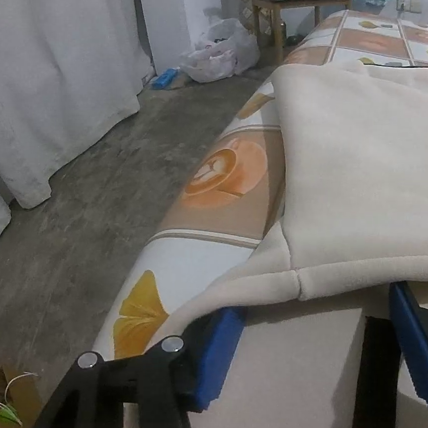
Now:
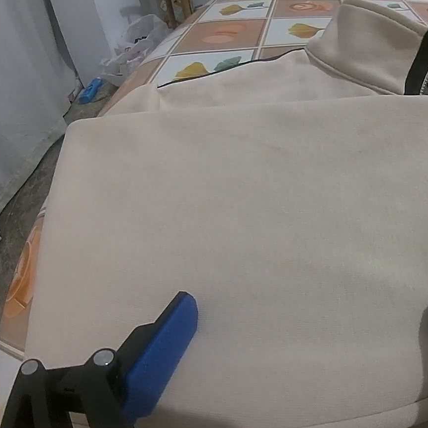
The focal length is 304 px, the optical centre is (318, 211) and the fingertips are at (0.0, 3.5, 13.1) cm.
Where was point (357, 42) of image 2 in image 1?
out of view
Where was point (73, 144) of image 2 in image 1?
[301, 78]
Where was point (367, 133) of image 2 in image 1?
out of view
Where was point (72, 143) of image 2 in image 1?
[299, 78]
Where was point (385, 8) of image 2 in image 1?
out of view
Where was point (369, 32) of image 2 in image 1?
out of view
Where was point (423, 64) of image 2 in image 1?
out of view
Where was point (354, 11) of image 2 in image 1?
out of view
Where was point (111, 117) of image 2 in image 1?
[332, 71]
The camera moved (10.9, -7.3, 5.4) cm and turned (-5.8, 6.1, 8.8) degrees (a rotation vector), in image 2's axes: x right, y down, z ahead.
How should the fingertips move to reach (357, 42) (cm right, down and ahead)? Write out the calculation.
In image 1: out of view, so can't triangulate
Depth by eye ~ 19.0 cm
Right of the camera ~ 2.7 cm
Down from the camera ~ -11.9 cm
From the fingertips = (right, down, depth) - fingertips = (2.7, -11.9, 19.0) - (0.0, 3.5, 13.1) = (2.7, -15.4, 5.9) cm
Is that point where the fingertips would close? no
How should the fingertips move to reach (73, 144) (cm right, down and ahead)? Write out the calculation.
In image 1: (301, 78)
Lens distortion: too large to triangulate
Depth by eye ~ 15.0 cm
Right of the camera ~ -16.4 cm
Down from the camera ~ -4.5 cm
From the fingertips = (right, down, depth) - fingertips = (-16.4, -4.5, 15.0) - (0.0, 3.5, 13.1) = (-16.4, -8.0, 1.9) cm
Is that point where the fingertips would close? no
